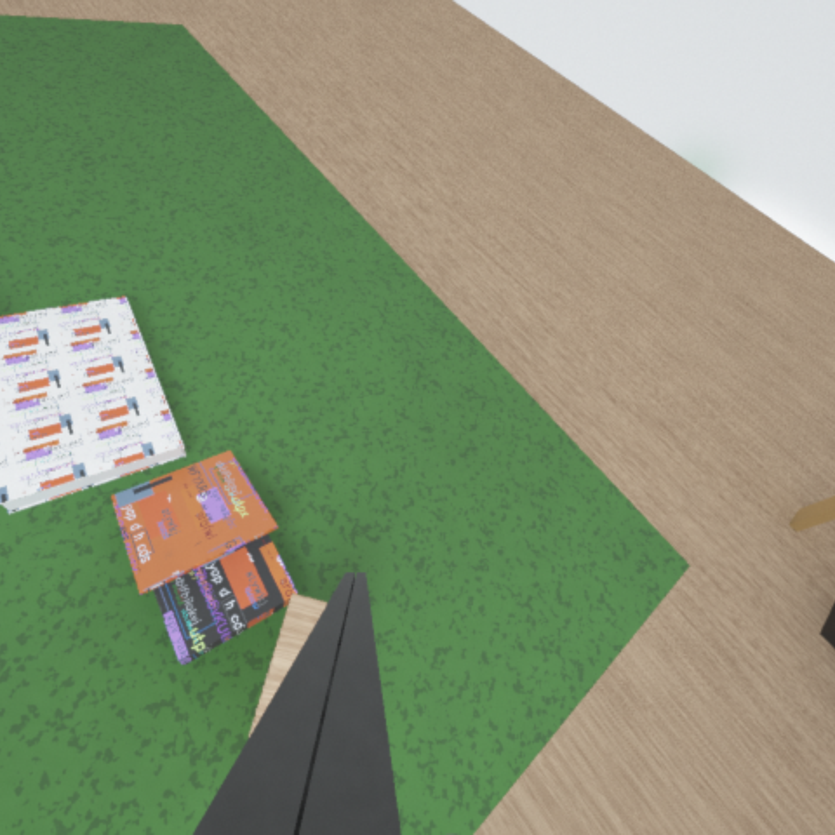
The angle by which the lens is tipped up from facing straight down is 38°.
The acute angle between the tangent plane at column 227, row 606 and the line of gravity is 90°.
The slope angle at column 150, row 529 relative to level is 21°.
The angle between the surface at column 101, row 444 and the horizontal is 0°.
